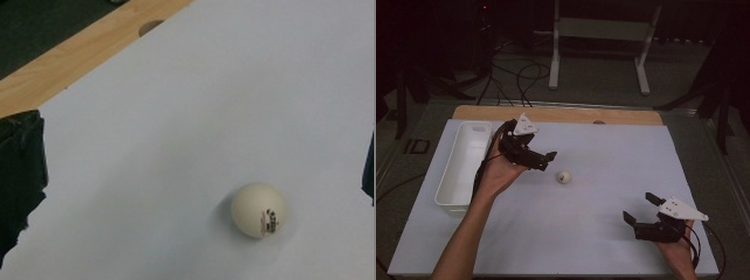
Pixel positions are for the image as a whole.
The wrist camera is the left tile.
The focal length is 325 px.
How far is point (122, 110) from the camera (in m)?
0.334
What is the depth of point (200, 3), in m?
0.444
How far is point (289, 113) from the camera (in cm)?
31.8
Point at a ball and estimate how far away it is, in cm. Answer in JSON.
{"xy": [260, 209], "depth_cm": 22.4}
